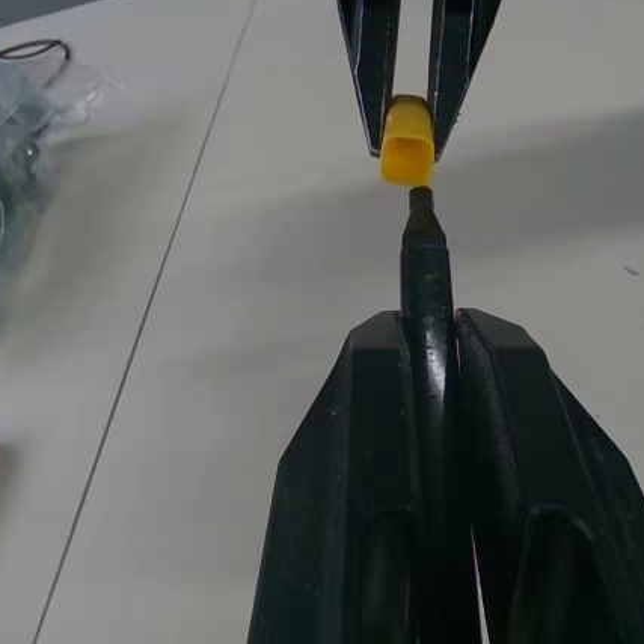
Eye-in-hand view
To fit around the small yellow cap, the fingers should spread 1 centimeter.
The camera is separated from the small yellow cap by 12 centimeters.
